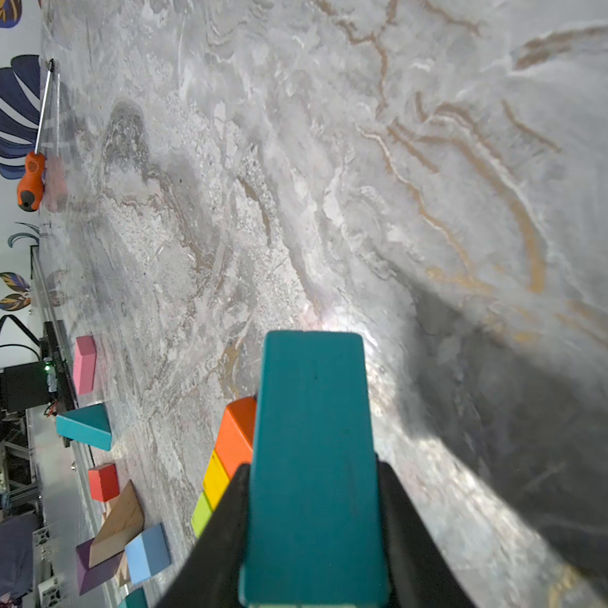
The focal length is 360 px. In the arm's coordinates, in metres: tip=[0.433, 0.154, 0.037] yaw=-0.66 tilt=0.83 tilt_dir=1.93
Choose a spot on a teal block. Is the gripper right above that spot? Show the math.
Teal block: pixel (316, 558)
Going straight down, the gripper lands at: (381, 442)
Error right in the picture ≈ 0.018 m (as if seen from straight overhead; perspective puts the point's pixel left of the landing spot)
Error up in the picture ≈ 0.004 m
Picture right, in the arm's axes = (cos(yaw), sin(yaw)) = (cos(-0.66), sin(-0.66)) = (0.790, -0.613)
Picture up, in the arm's axes = (-sin(yaw), cos(yaw)) = (0.613, 0.790)
Move = error right * picture right + error up * picture up = 0.018 * (0.790, -0.613) + 0.004 * (0.613, 0.790) = (0.017, -0.008) m
Target = tip + move = (0.433, 0.154) + (0.017, -0.008) = (0.450, 0.146) m
Distance to move = sqrt(0.017^2 + (-0.008)^2) = 0.019 m
Lined up (within 0.02 m)? 0.019 < 0.02, so yes
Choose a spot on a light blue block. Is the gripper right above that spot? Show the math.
Light blue block: pixel (148, 558)
Going straight down, the gripper lands at: (381, 442)
Error right in the picture ≈ -0.195 m
Error up in the picture ≈ -0.149 m
Picture right, in the arm's axes = (cos(yaw), sin(yaw)) = (cos(-0.66), sin(-0.66)) = (0.790, -0.613)
Picture up, in the arm's axes = (-sin(yaw), cos(yaw)) = (0.613, 0.790)
Move = error right * picture right + error up * picture up = -0.195 * (0.790, -0.613) + (-0.149) * (0.613, 0.790) = (-0.245, 0.002) m
Target = tip + move = (0.433, 0.154) + (-0.245, 0.002) = (0.188, 0.156) m
Distance to move = sqrt((-0.245)^2 + 0.002^2) = 0.245 m
Lined up (within 0.02 m)? 0.245 >= 0.02, so no
